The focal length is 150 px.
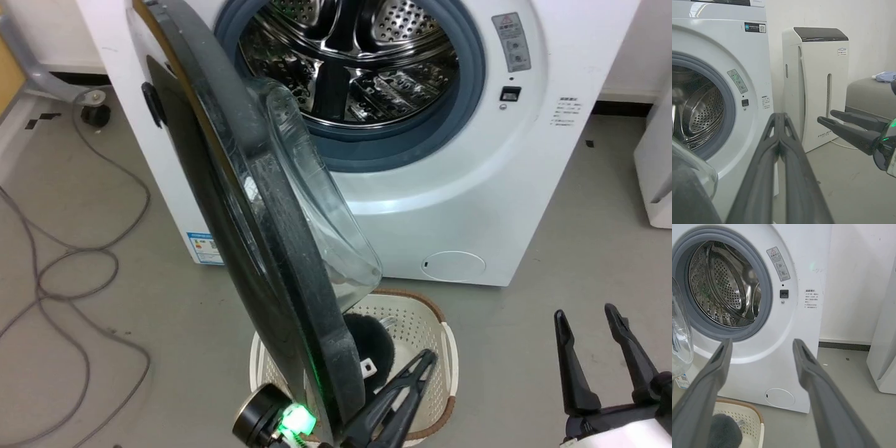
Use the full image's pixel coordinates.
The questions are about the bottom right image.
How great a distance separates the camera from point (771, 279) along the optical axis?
39.2 centimetres

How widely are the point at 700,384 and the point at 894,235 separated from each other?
0.942 metres

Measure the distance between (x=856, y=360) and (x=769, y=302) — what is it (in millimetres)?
724

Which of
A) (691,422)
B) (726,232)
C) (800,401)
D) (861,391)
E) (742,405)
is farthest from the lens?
(861,391)

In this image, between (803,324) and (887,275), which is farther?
(887,275)

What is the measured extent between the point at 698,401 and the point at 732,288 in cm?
83.6

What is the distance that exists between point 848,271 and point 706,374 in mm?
873

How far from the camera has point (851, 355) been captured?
3.200ft

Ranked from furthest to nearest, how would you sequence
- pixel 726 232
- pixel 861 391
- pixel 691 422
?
pixel 861 391
pixel 726 232
pixel 691 422

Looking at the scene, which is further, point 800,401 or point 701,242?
point 800,401

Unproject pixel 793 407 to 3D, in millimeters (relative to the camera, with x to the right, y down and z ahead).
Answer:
(36, 274, 598)

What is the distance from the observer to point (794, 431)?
1.874 feet

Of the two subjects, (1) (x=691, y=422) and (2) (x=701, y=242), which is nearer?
(1) (x=691, y=422)

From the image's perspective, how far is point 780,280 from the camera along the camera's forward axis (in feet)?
1.280

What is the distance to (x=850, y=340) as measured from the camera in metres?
0.973

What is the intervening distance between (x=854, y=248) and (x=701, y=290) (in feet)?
2.505

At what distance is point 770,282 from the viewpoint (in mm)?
398

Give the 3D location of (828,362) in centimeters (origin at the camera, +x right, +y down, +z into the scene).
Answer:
(24.9, 15.3, 92.1)

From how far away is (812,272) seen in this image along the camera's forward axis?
1.163 feet

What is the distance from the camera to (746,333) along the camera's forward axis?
1.572 feet

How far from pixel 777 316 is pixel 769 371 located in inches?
7.92

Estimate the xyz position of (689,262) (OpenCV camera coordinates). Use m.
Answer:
(-0.297, -0.234, 0.440)

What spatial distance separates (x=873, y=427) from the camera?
0.594 meters
